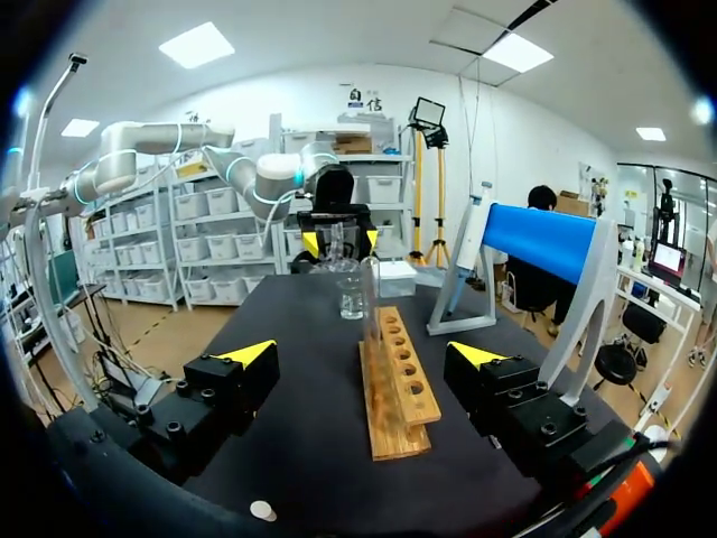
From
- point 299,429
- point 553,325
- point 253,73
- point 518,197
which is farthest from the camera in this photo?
point 518,197

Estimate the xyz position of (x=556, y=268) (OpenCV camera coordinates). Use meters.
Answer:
(0.207, 0.007, 0.191)

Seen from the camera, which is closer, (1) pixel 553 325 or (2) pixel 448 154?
(1) pixel 553 325

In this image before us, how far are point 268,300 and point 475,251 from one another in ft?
1.79

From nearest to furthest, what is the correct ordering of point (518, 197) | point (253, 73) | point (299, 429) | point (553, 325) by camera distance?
1. point (299, 429)
2. point (553, 325)
3. point (253, 73)
4. point (518, 197)

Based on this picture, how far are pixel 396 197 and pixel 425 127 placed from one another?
65.9 cm

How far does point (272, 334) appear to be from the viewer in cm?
46.9

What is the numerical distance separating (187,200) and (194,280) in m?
0.80

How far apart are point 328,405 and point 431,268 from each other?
587 mm

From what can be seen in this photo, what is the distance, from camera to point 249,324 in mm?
502

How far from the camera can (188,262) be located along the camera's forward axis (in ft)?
6.21

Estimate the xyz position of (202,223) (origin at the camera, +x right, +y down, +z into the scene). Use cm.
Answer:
(-182.1, -43.2, 221.0)

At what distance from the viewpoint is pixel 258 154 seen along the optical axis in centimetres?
176.9

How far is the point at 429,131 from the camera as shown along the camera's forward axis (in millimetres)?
1916

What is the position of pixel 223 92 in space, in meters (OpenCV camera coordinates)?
(-1.659, -2.012, 1.898)

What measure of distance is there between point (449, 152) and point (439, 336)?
8.068 ft

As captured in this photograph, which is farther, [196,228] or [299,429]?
[196,228]

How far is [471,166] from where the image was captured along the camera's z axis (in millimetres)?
2339

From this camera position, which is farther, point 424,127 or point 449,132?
point 449,132

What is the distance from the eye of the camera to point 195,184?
211.3 cm

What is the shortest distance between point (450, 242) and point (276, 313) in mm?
2384

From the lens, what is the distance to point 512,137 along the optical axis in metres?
2.31

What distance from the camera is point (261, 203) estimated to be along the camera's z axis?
21.09 inches
